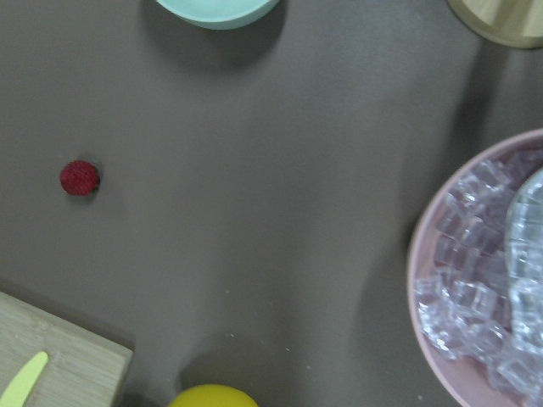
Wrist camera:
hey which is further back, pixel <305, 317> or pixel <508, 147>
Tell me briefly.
As for pixel <305, 317> and pixel <508, 147>, the farther away is pixel <305, 317>.
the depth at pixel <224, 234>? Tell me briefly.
In this image, the depth of pixel <224, 234> is roughly 36 cm.
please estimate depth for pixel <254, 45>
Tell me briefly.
Along the camera's viewing axis, pixel <254, 45> is 35 cm out.
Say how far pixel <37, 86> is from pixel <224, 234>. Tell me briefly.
Taking depth into account, pixel <37, 86> and pixel <224, 234> are 23 cm apart.
